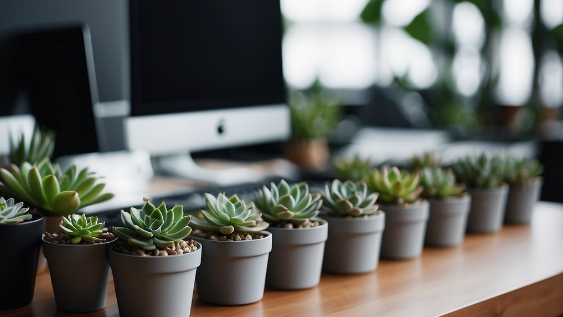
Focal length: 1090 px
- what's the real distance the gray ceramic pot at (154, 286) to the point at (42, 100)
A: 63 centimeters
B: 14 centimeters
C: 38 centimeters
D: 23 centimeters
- A
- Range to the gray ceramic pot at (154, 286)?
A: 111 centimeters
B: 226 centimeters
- A
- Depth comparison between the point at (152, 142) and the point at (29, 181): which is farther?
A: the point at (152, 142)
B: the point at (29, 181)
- A
